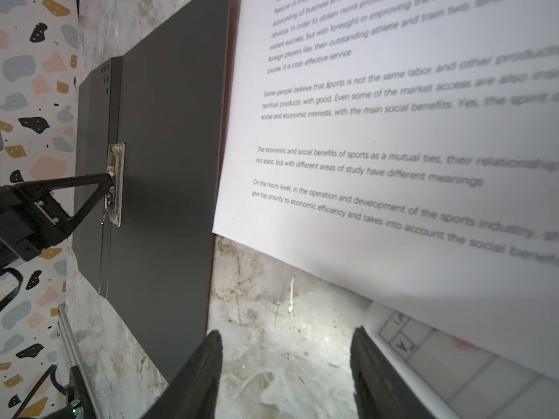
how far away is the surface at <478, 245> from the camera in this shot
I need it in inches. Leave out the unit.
3.0
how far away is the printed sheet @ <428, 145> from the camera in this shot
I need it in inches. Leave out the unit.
3.4
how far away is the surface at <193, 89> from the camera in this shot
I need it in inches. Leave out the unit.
7.5
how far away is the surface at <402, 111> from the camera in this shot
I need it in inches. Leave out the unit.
3.6
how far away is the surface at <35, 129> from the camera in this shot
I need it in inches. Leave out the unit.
20.5
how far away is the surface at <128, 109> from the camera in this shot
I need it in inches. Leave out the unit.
11.5
